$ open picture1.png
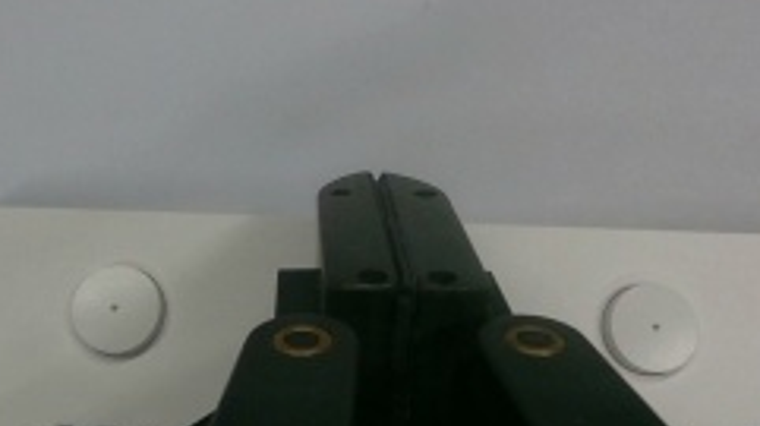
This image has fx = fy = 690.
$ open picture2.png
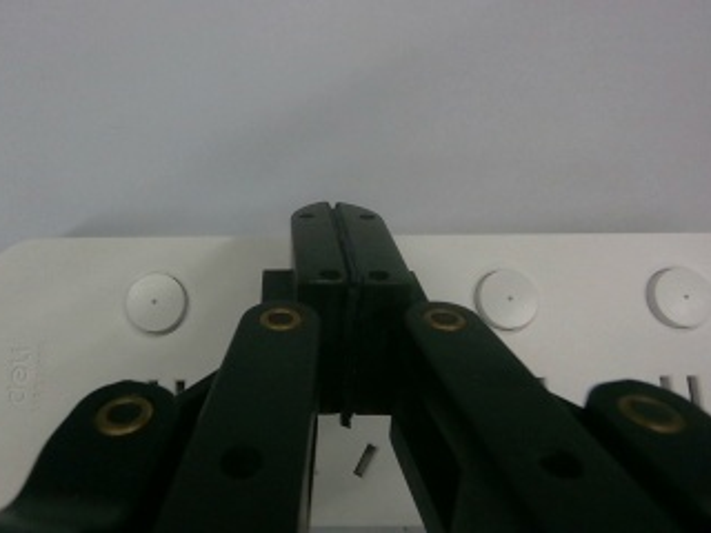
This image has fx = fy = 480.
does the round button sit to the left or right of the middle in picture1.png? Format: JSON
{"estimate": "left"}
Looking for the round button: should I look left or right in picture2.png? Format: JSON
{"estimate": "left"}
